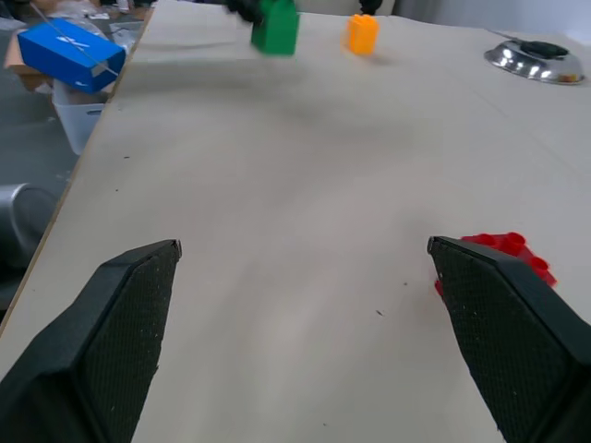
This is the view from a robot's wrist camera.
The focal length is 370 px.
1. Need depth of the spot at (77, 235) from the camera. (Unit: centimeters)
about 20.5 centimetres
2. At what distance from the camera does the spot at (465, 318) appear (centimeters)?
about 8.5 centimetres
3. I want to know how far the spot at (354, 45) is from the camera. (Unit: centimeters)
about 49.1 centimetres
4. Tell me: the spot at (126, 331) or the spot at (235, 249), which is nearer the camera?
the spot at (126, 331)
